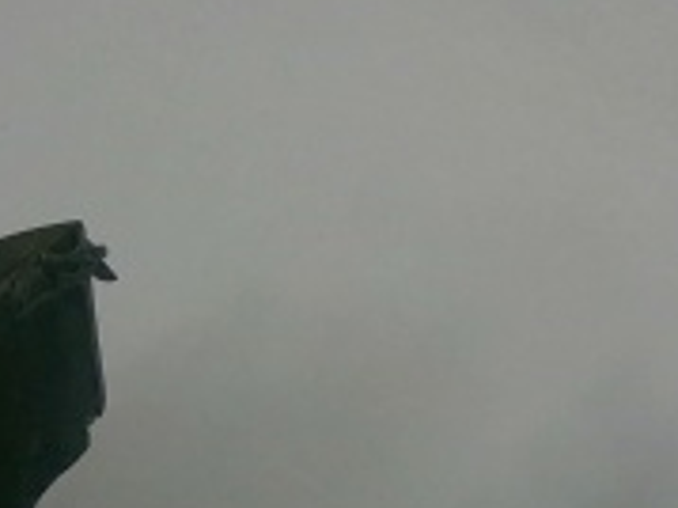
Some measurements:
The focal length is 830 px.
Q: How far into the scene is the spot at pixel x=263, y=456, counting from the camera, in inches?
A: 6.5 inches.
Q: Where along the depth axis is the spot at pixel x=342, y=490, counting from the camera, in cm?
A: 16.1 centimeters.
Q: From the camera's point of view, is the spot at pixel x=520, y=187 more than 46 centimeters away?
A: No.
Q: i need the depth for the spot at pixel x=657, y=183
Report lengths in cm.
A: 21.1 centimeters.
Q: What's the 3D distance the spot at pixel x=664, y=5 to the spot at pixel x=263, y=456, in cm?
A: 19.4 centimeters.
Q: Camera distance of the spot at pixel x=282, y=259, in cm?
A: 19.5 centimeters.
